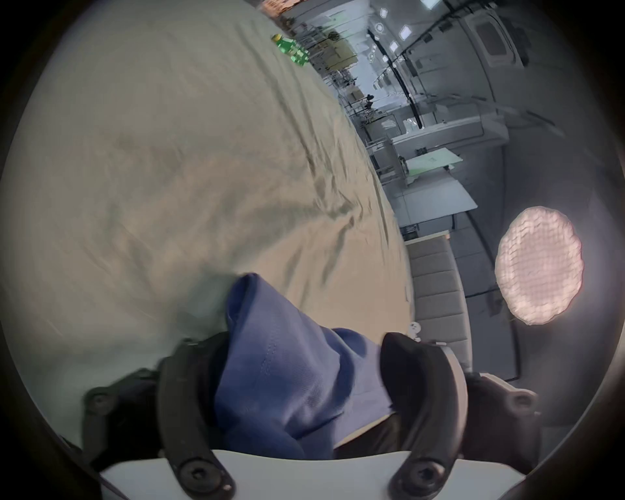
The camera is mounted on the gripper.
Q1. Can you estimate how far the surface at (254,137) is from the surface at (355,146)? Measure in millimetres.
A1. ~578 millimeters.

Q2. farther from camera: the surface at (355,146) or the surface at (361,229)?
A2. The surface at (355,146).

Q3. How far from the surface at (417,309) is the surface at (310,148)? Measure in millimetres.
A3. ~1136 millimeters.

